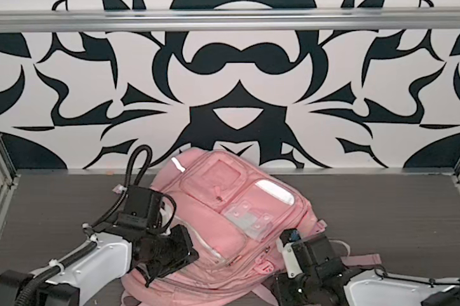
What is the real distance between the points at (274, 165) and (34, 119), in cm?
60.7
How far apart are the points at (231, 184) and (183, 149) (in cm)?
17.6
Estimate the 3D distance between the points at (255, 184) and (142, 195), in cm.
42.8
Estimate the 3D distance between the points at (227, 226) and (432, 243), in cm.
47.6
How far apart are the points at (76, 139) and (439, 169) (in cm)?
95.5
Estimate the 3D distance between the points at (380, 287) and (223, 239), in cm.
41.6
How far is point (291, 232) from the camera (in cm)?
92.5
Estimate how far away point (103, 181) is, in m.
1.248
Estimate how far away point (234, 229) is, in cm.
105.0
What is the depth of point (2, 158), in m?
1.219
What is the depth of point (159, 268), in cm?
89.4
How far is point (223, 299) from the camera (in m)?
0.960
